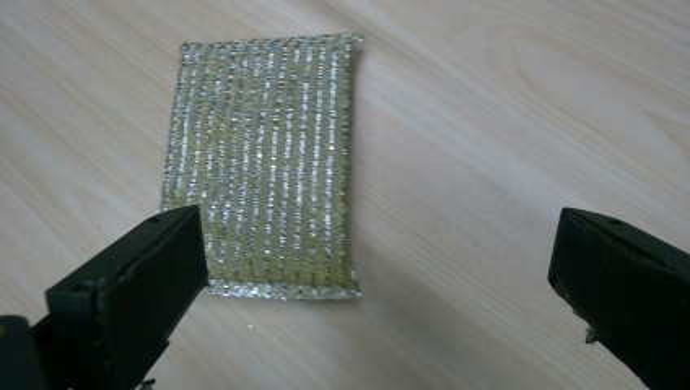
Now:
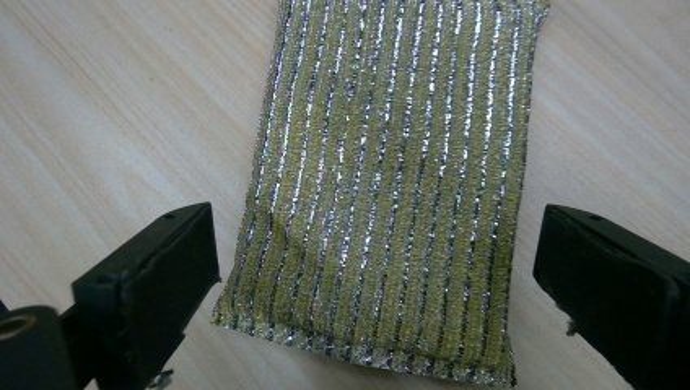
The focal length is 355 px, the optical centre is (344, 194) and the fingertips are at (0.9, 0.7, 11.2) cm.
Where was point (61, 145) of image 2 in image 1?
[30, 178]
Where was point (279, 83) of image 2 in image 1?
[178, 111]
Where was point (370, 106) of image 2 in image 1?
[237, 117]
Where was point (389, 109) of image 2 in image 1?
[250, 116]
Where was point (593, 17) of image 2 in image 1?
[398, 39]
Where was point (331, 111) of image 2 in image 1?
[212, 123]
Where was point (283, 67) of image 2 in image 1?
[181, 100]
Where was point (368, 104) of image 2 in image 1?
[236, 116]
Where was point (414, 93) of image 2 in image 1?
[267, 104]
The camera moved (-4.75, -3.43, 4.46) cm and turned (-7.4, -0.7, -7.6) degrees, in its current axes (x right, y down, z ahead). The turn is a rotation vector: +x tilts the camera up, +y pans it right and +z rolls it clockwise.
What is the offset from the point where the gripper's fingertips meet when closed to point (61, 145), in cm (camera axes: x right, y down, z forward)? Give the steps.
In image 1: (30, 178)
Lens distortion: small
Corrected for the turn = (30, 178) rotated by (7.4, 0.7, 7.6) degrees = (39, 90)
Shift in y = 90 − 145 = -55 px
Pixels from centre = 90 − 194 = -104 px
Depth = (focal length × move down − pixels from centre × move ahead) ÷ shift = (355 × (-3.43) − (-104) × 4.46) ÷ (-55) = (-1217.65 − (-463.84)) ÷ (-55) = -753.81 ÷ (-55) = 13.7 cm
Right of the camera ≈ -11.1 cm
Down from the camera ≈ -1.9 cm
Offset = (right, down, depth) − fingertips = (-11.1, -1.9, 13.7) − (0.9, 0.7, 11.2) = (-12.0, -2.6, 2.5) cm
Between the fingers? no
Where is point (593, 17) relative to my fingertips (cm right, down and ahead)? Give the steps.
In image 1: (398, 39)
Lens distortion: small
Corrected for the turn = (398, 39) rotated by (7.4, 0.7, 7.6) degrees = (431, -10)
Shift in x = 431 − 593 = -162 px
Pixels from centre = 431 − 344 = 87 px
Depth = (focal length × move right − pixels from centre × move ahead) ÷ shift = (355 × (-4.75) − 87 × 4.46) ÷ (-162) = (-1686.25 − 388.02) ÷ (-162) = -2074.27 ÷ (-162) = 12.8 cm
Right of the camera ≈ 9.1 cm
Down from the camera ≈ -6.5 cm
Offset = (right, down, depth) − fingertips = (9.1, -6.5, 12.8) − (0.9, 0.7, 11.2) = (8.2, -7.2, 1.6) cm
Between the fingers? no
